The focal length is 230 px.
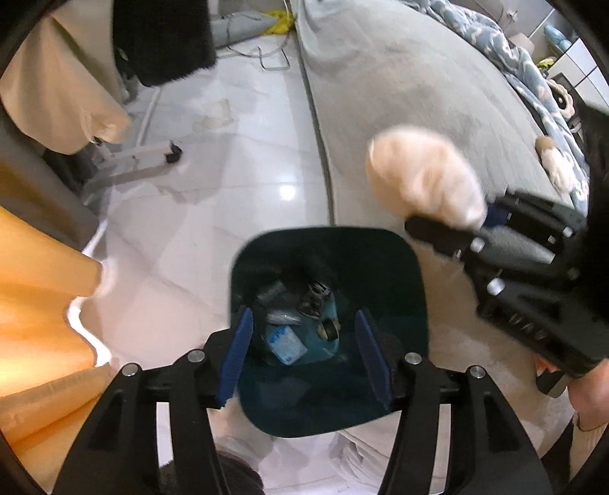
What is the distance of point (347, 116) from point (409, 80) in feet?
0.533

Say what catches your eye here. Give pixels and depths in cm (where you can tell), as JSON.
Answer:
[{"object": "wad", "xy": [421, 182], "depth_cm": 9.7}, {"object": "dark teal trash bin", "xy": [395, 273], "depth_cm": 29.4}, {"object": "dark ring", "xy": [330, 330]}]

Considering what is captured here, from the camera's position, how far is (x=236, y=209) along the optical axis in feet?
1.732

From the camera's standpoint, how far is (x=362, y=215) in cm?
36.2

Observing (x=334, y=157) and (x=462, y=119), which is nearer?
(x=462, y=119)

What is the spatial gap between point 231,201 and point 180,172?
0.564 feet

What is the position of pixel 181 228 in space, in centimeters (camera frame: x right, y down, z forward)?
(-28.2, -5.5, 48.9)

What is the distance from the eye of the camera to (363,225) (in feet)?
1.176

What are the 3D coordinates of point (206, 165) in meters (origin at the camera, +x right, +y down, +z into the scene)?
(-0.250, -0.227, 0.542)

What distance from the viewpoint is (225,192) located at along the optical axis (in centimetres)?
53.3

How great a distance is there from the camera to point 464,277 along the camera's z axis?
0.622ft

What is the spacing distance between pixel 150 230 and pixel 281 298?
0.350m

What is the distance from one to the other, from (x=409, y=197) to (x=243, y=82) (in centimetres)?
83.7

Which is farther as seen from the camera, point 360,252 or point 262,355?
point 262,355

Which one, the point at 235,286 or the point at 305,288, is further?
the point at 305,288

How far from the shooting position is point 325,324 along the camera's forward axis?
0.487 m

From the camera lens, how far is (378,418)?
0.203 meters

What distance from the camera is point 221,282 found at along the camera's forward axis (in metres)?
0.479
